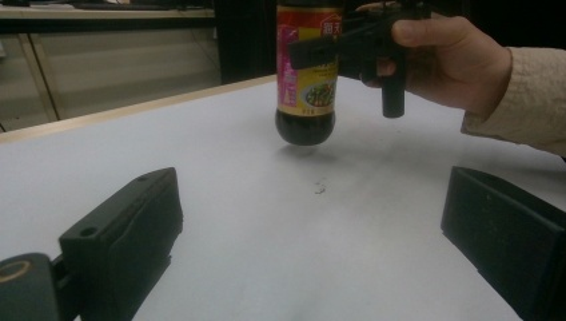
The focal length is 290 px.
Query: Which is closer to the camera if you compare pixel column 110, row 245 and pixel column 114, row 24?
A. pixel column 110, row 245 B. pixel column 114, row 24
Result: A
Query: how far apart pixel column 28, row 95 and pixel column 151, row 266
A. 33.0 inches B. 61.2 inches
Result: B
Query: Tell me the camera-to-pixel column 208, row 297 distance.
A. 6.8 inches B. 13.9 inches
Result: A
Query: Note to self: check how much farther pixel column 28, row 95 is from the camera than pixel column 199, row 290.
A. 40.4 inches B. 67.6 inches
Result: A
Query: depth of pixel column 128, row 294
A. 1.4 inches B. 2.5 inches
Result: B
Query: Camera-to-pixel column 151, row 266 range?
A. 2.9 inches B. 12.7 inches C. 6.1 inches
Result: A
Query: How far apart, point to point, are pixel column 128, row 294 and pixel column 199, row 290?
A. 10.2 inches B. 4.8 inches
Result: B
